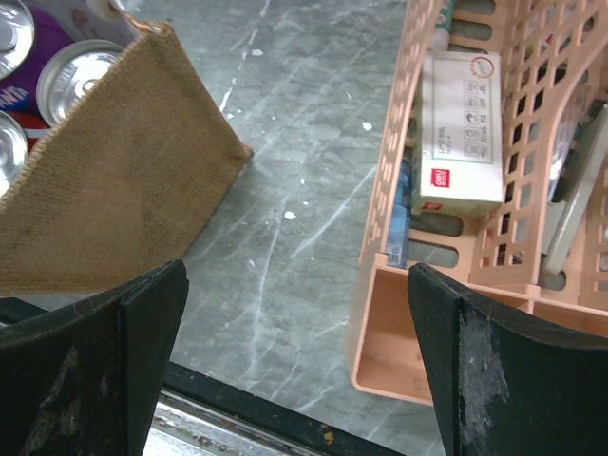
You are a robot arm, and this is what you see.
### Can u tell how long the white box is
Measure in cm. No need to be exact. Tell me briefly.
Along its longest axis, the white box measures 12 cm.

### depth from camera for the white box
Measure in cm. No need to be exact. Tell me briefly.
In this image, the depth of the white box is roughly 25 cm.

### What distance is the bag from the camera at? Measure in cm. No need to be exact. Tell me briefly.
The distance between the lens and the bag is 19 cm.

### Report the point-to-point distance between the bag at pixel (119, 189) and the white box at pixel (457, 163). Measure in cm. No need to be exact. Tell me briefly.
Straight-line distance, the bag at pixel (119, 189) to the white box at pixel (457, 163): 21 cm.

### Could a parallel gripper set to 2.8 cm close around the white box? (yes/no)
no

